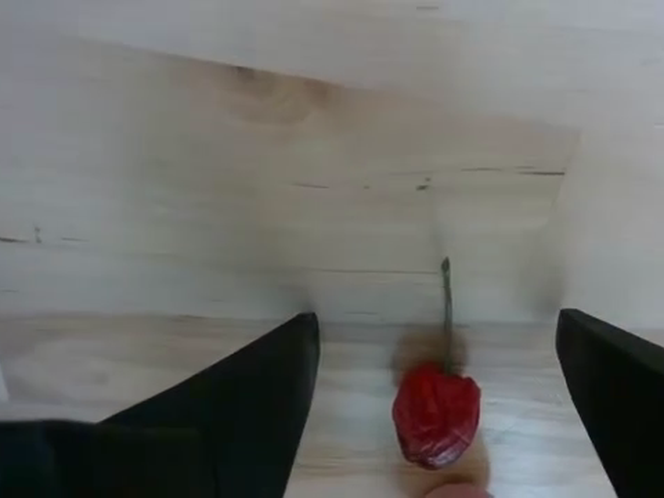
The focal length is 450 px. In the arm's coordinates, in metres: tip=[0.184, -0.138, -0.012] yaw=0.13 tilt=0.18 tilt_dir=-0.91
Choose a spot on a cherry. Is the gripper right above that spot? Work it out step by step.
Cherry: at (436, 412)
Where the gripper would land: (434, 331)
Gap right in the image ≈ -0.002 m
Gap up in the image ≈ -0.013 m
Image right, in the arm's axes = (cos(yaw), sin(yaw)) = (cos(0.13), sin(0.13)) = (0.992, 0.130)
Image up, in the arm's axes = (-sin(yaw), cos(yaw)) = (-0.130, 0.992)
Move = gap right · image right + gap up · image up = -0.002 · (0.992, 0.130) + (-0.013) · (-0.130, 0.992) = (0.000, -0.013) m
New position = tip + move = (0.184, -0.138) + (0.000, -0.013) = (0.184, -0.151) m
Length of the move = √(0.000² + (-0.013)²) = 0.013 m
Lined up (within 0.02 m)? 0.013 < 0.02, so yes
